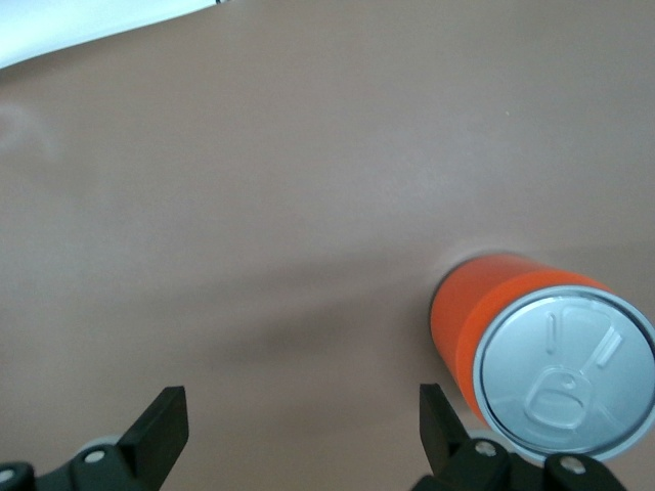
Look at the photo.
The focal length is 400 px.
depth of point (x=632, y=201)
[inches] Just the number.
20.7
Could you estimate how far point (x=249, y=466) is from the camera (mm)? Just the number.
613
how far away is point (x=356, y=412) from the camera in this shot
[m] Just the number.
0.589
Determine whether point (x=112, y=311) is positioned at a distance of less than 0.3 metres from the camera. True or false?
false
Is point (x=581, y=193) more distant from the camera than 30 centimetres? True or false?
true
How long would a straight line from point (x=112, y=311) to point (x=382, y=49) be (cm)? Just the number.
56.4
